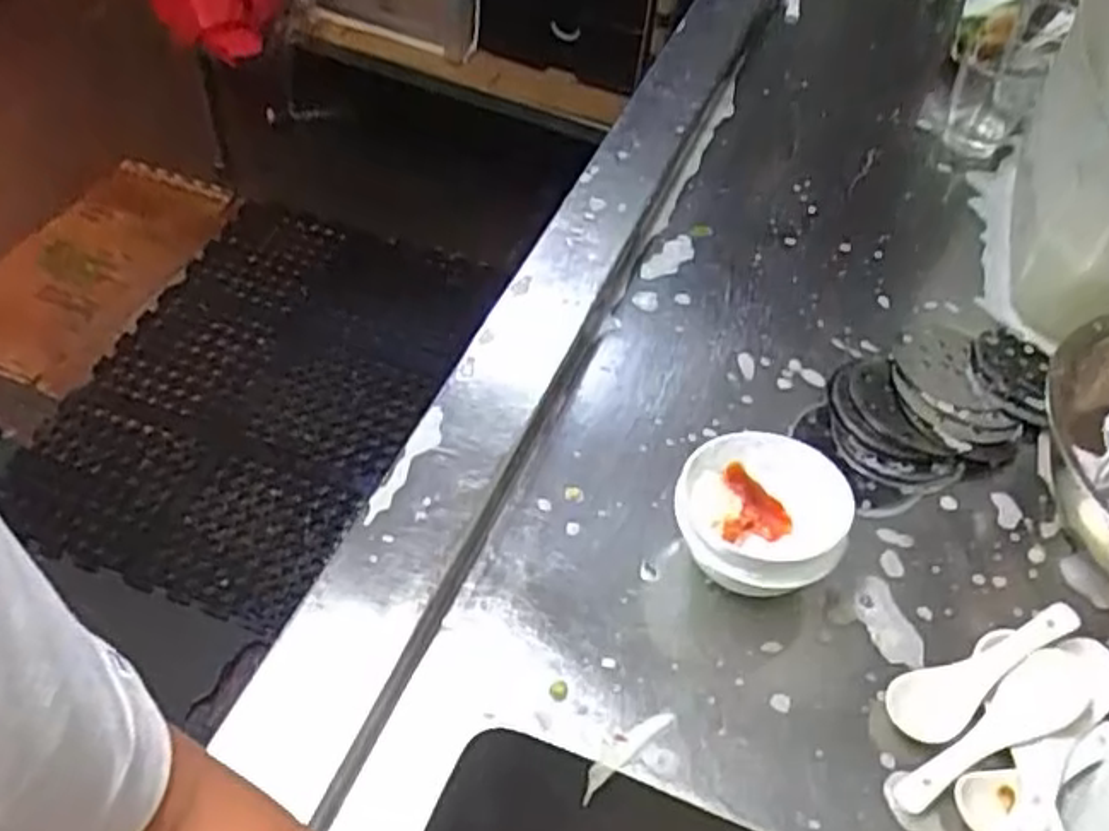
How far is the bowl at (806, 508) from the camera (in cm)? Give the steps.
Endpoints: (674, 513), (855, 513)
True size ≈ 11.9 cm
Size in the image = 855 − 674 = 181 px
Focal length ≈ 980 px
Distance from the camera = focal length × true size ÷ size in the image = 980 × 11.9 ÷ 181 = 64.4 cm
